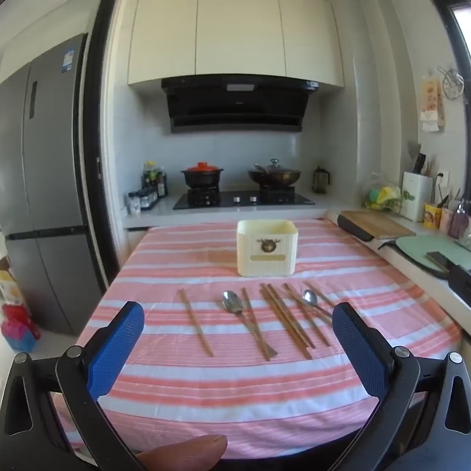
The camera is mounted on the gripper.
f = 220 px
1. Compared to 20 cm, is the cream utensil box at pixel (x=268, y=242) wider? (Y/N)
N
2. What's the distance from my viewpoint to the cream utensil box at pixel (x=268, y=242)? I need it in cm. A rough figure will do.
Approximately 57 cm.
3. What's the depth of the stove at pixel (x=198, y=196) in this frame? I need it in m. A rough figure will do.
1.23 m.
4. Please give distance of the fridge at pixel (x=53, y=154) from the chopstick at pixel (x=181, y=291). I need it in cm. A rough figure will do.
Straight line: 97 cm.
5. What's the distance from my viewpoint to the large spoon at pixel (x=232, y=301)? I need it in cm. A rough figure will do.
It's 49 cm away.
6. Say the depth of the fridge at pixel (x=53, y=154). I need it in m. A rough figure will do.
The depth is 0.76 m.
